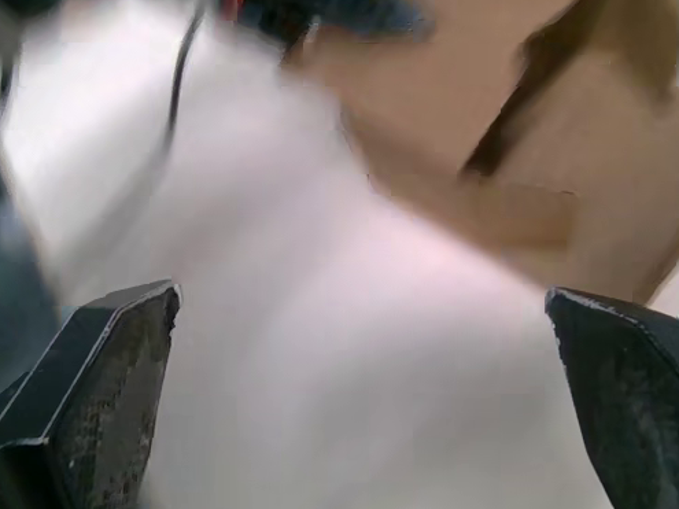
> What's the distance between pixel [77, 427] and pixel [24, 500], in inches?
0.4 in
> Pixel [552, 91] and pixel [569, 67]: distance, in inches?
0.5 in
> Estimate the distance from the camera to pixel [569, 67]. Use inches.
8.7 in
> distance from pixel [129, 320] to pixel [641, 328], in inches?
2.9 in
